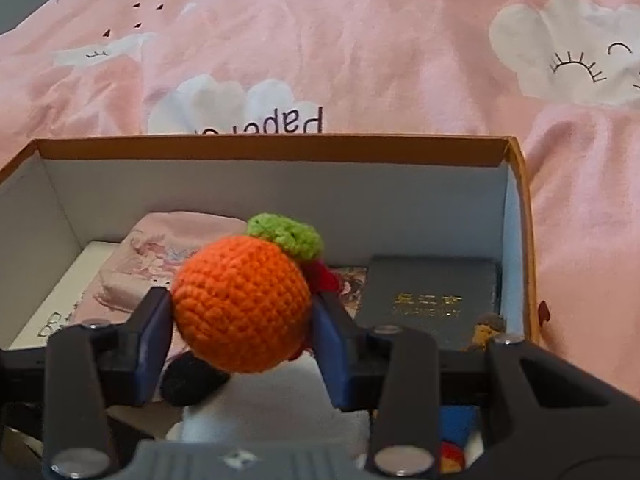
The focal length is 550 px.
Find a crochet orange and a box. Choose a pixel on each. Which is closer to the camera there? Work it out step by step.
Crochet orange: at (238, 295), depth: about 12.9 cm
Box: at (372, 192), depth: about 28.5 cm
Depths: 12.9 < 28.5
Closer: crochet orange
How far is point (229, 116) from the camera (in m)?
0.425
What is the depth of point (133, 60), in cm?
56.6
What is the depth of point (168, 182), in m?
0.328
